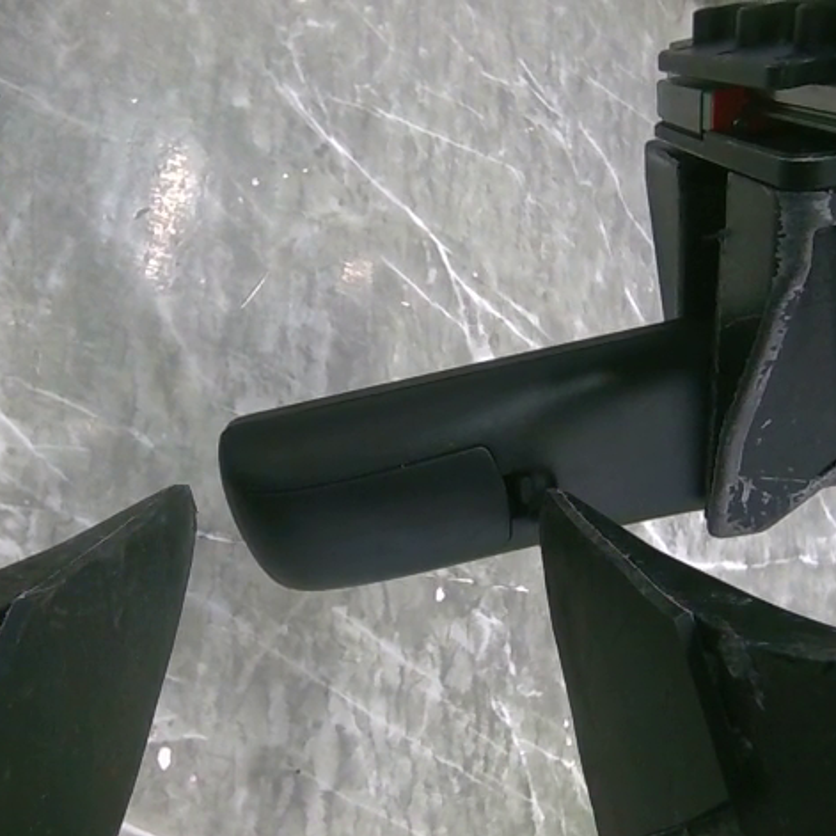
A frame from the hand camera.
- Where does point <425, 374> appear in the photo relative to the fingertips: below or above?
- above
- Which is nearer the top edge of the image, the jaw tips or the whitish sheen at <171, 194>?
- the whitish sheen at <171, 194>
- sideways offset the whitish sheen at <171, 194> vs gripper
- left: 8 cm
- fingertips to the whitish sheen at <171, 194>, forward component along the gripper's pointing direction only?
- 17 cm
